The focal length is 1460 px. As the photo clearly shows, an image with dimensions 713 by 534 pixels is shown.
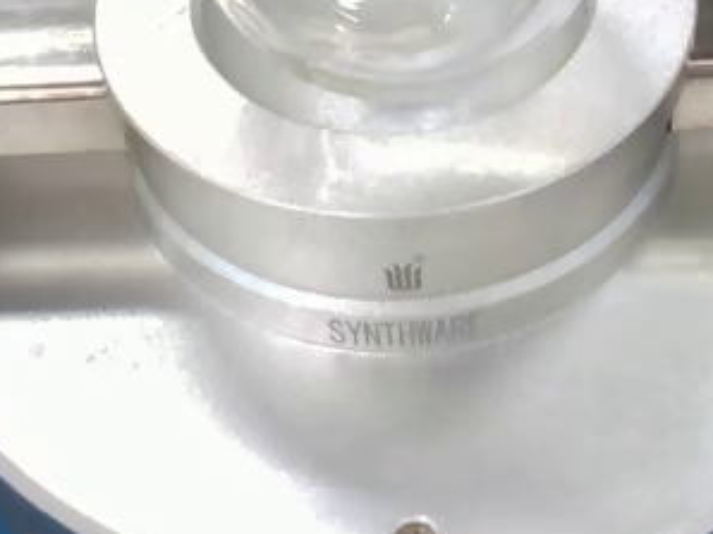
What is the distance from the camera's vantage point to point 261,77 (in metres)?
0.179

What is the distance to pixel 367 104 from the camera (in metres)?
0.172

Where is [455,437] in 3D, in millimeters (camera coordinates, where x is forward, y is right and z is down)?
(178, 12, 21)

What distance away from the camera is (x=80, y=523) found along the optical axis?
17.6cm

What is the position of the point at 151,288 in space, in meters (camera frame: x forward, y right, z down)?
(0.194, -0.027, 0.003)

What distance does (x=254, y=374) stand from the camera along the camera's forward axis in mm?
185

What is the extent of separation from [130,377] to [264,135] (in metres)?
0.036

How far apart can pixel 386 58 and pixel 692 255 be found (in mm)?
53

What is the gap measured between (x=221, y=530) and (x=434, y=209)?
0.147 ft

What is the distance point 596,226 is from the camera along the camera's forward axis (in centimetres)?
18.0

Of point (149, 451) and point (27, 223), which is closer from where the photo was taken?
point (149, 451)

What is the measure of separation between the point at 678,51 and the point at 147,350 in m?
0.077

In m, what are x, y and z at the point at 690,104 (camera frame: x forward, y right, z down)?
(0.187, 0.043, -0.021)

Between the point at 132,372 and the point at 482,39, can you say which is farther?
the point at 132,372

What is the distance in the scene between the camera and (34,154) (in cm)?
20.3

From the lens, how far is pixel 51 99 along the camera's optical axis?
18.8cm

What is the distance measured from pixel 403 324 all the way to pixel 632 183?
34 mm

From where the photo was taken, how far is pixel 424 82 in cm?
16.8

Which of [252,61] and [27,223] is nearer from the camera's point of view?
[252,61]

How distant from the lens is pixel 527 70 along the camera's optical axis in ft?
0.566
